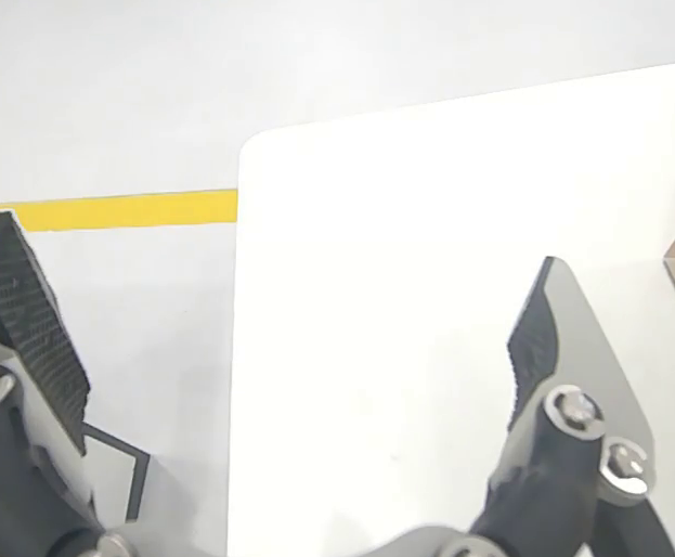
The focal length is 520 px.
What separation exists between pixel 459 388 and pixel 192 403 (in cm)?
73.9

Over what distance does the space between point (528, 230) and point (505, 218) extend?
0.063 feet

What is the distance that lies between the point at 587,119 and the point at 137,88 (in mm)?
1353

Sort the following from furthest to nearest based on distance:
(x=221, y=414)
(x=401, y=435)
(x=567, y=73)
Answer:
(x=567, y=73) > (x=221, y=414) > (x=401, y=435)

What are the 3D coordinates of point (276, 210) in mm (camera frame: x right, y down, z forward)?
(-52, -58, 441)

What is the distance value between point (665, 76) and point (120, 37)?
5.343ft

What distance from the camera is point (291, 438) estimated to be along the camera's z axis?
0.346 m

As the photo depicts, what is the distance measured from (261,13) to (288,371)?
1.516m

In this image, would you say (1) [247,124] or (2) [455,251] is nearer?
(2) [455,251]

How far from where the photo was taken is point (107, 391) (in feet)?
3.297

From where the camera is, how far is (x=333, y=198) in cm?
44.0

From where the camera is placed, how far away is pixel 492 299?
0.381m

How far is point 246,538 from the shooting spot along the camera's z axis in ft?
1.046

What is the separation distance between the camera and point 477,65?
136.8 centimetres

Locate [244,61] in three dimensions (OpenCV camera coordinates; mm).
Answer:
(-272, -637, 1459)

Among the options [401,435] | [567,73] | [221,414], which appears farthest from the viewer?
[567,73]

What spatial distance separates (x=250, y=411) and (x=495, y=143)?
30.0 cm

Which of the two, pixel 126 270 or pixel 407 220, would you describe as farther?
pixel 126 270

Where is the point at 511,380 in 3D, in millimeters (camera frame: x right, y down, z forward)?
(113, 66, 352)

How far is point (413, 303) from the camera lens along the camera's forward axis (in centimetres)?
38.6

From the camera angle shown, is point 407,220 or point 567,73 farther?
point 567,73

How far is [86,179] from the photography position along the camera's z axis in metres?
1.291

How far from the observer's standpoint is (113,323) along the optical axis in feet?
3.546
